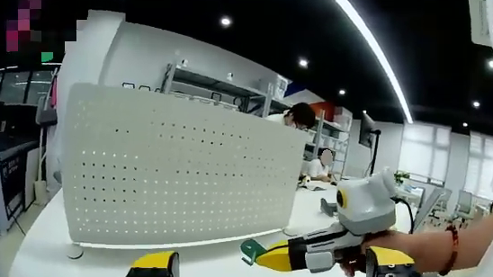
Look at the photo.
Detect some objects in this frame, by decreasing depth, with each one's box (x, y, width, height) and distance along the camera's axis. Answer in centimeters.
green potted plant: [394, 170, 16, 15], 330.1 cm
metal shelving unit: [160, 64, 189, 108], 322.1 cm
black monitor: [359, 112, 16, 36], 195.8 cm
white pegboard: [63, 84, 243, 162], 34.1 cm

